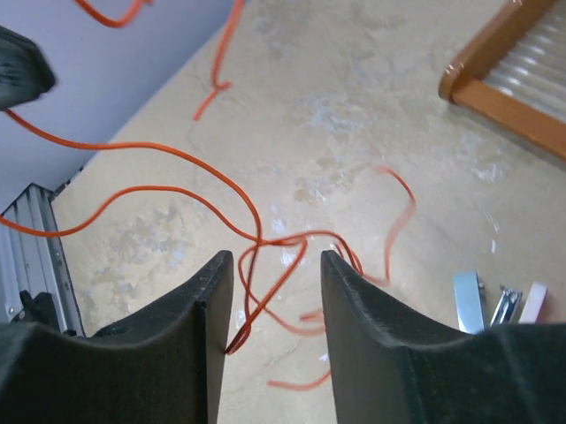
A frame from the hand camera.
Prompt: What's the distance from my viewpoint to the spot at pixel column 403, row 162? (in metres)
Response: 0.328

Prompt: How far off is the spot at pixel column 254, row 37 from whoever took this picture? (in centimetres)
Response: 47.2

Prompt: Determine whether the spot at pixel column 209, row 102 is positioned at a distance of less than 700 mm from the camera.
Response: Yes.

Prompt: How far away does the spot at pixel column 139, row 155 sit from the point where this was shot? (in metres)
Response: 0.499

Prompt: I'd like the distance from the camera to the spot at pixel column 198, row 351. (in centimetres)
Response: 8.2

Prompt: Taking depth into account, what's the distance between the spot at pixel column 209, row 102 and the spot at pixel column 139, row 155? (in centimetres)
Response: 11.8

